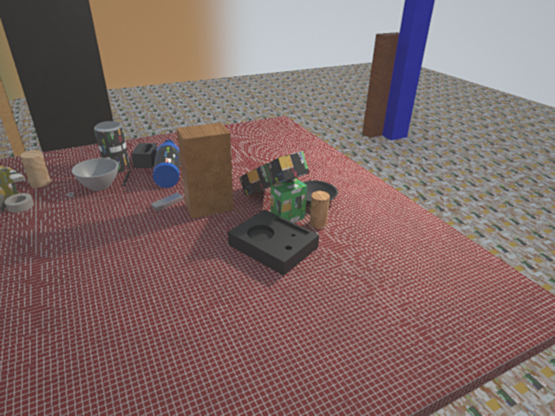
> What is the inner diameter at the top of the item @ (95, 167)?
9.7 cm
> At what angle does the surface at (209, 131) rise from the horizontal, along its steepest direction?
1 degree
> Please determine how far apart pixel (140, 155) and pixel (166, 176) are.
13.9 cm
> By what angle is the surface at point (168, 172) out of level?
90 degrees
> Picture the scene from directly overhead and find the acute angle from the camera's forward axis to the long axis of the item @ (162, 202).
41 degrees
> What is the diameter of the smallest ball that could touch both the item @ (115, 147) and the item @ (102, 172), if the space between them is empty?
1.5 cm
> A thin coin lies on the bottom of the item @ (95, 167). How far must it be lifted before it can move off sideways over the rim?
4.8 cm
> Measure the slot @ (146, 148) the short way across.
2.5 cm
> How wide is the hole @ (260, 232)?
5.4 cm
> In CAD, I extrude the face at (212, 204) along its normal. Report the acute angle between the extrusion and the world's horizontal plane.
0 degrees
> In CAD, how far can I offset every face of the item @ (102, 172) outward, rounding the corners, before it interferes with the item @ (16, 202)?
9.9 cm
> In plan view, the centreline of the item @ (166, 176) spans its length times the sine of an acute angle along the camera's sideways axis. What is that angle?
11 degrees
